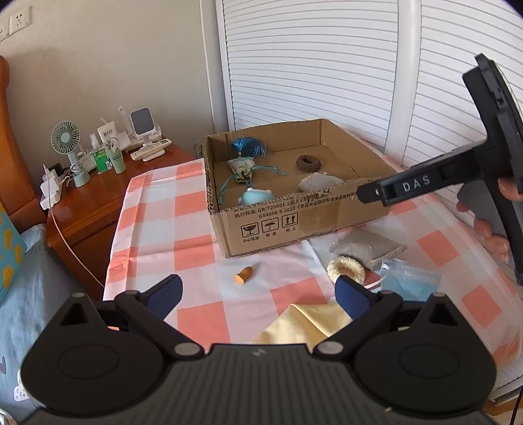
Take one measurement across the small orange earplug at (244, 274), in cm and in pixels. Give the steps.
Physical size ~ 2.4 cm
Opposite edges: (236, 281), (252, 269)
Size in the image = sqrt((252 - 236)**2 + (281 - 269)**2) = 20 px
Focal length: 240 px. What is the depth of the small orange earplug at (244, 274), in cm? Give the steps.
Depth = focal length * physical size / size in the image = 240 * 2.4 / 20 = 28.8 cm
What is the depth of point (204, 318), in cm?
24.9
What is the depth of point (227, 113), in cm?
104.5
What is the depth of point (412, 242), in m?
0.300
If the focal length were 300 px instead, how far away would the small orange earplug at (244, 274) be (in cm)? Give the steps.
Depth = focal length * physical size / size in the image = 300 * 2.4 / 20 = 36.0 cm
